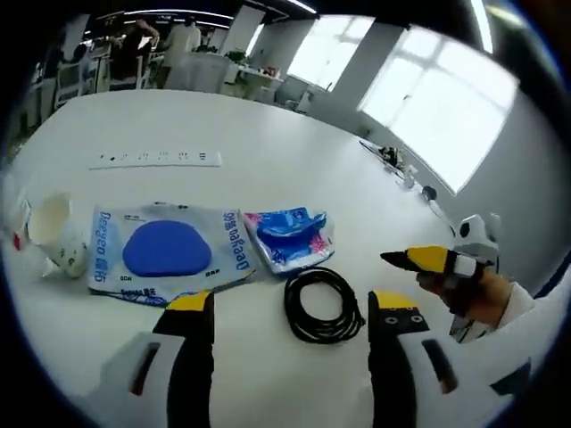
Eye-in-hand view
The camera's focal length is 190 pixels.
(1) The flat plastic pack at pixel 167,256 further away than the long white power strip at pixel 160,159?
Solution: no
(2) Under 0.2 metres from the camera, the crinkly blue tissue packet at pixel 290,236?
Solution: no
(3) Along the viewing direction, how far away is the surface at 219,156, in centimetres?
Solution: 37.3 centimetres
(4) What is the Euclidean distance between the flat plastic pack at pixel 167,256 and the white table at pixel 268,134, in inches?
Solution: 19.4 inches
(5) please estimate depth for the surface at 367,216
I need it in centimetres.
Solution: 46.6 centimetres
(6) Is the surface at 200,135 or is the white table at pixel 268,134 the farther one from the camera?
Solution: the white table at pixel 268,134
